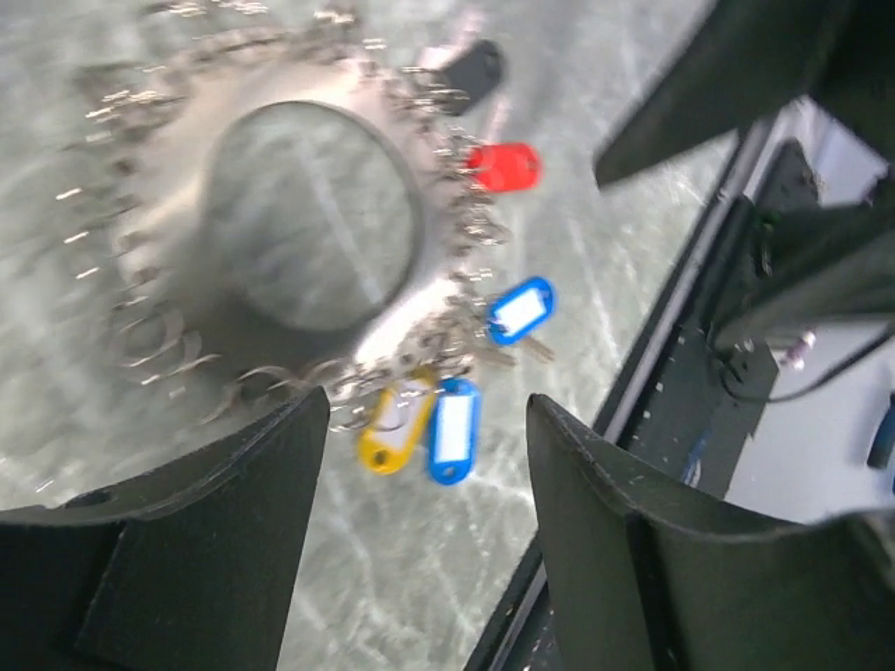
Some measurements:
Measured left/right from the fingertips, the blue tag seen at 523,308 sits 4.3 centimeters right.
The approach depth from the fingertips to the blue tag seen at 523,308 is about 10.3 centimeters.
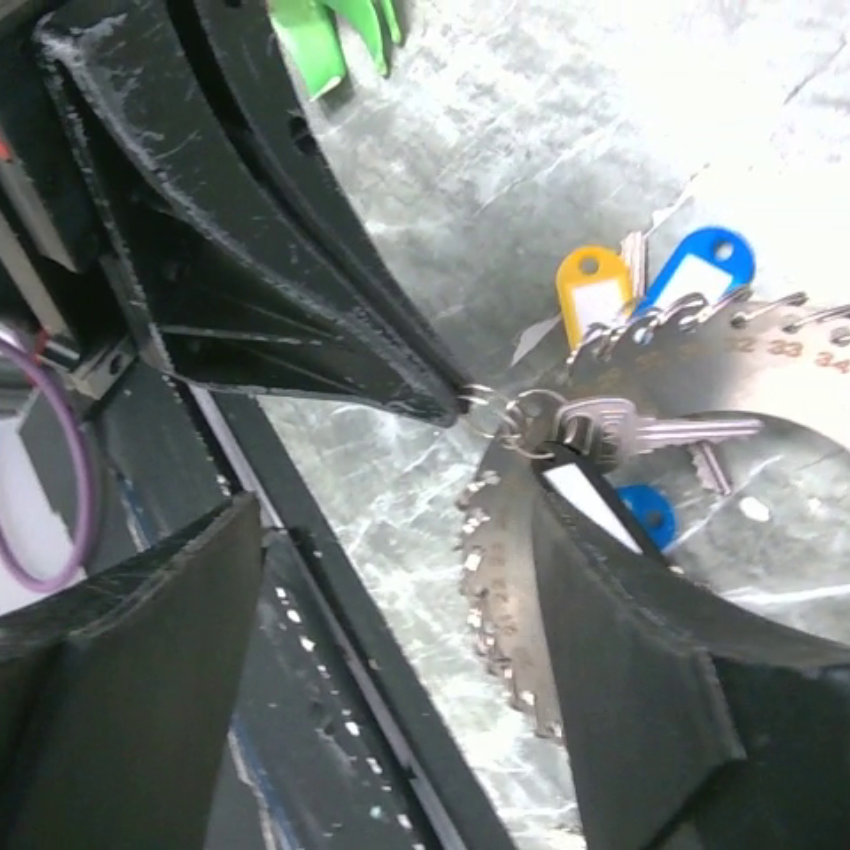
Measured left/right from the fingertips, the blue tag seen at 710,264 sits 9.0 centimeters right.
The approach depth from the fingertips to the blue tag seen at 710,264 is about 8.4 centimeters.
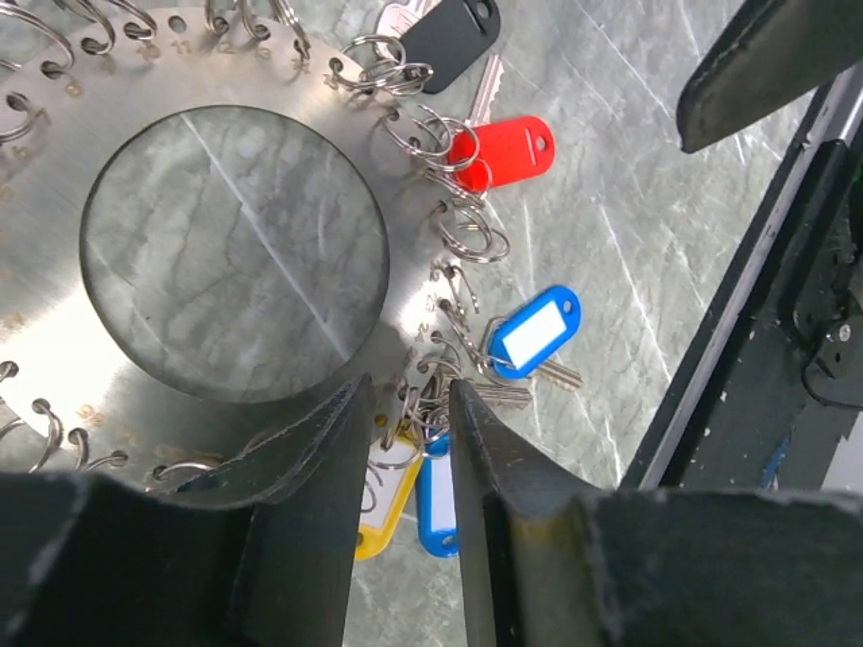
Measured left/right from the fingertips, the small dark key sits 1.3 centimeters right.
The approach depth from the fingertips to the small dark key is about 11.5 centimeters.
